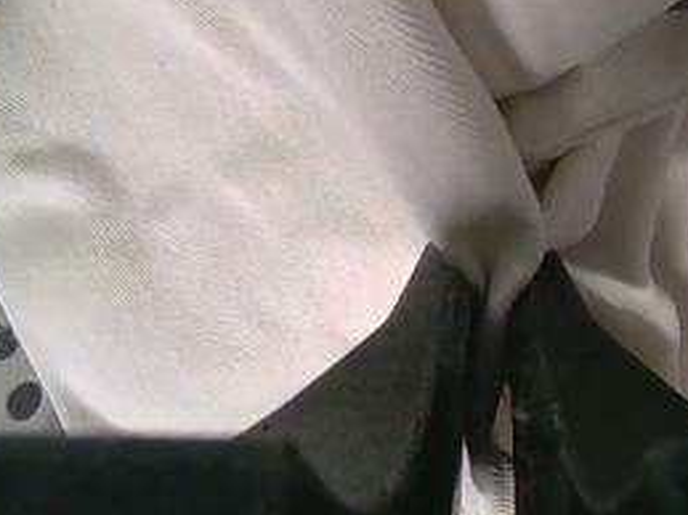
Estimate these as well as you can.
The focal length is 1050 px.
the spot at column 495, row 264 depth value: 12.5 cm
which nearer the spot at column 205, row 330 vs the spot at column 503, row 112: the spot at column 503, row 112
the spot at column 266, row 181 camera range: 16.4 cm
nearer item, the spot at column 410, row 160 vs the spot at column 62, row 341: the spot at column 410, row 160
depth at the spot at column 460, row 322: 11.0 cm
